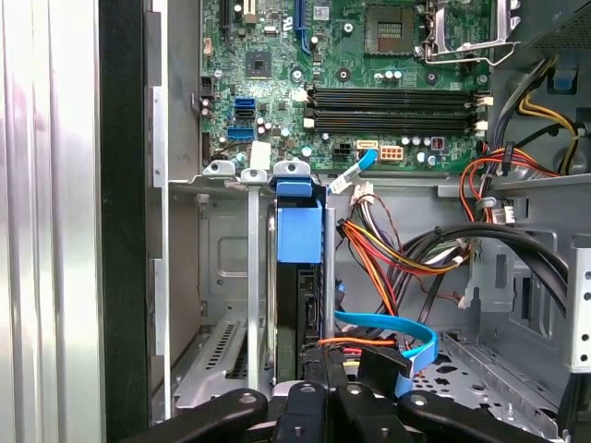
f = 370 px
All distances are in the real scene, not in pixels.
1. How far is pixel (511, 293) away from pixel (361, 276)?
11.9 centimeters
2. How far away from the viewer does pixel (274, 143) sit?
31.4 centimeters
3. Estimate the camera's range to pixel (351, 249).
33.0 centimeters
4. From where this photo was taken, how far away is pixel (361, 276)?
33.4 centimeters
5. What's the distance to pixel (189, 347) from the camera position?
28.7 centimeters
